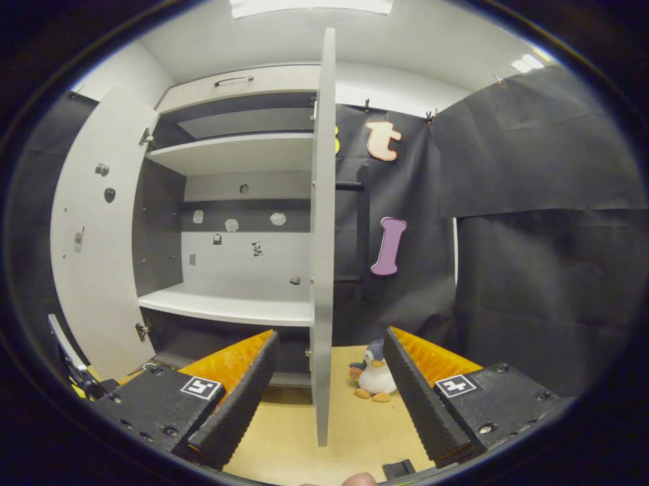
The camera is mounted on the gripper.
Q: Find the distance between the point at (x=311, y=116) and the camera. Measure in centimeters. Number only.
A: 54.0
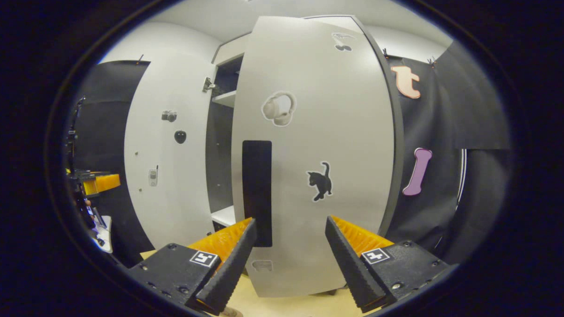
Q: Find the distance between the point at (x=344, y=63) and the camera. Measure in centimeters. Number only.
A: 20.2
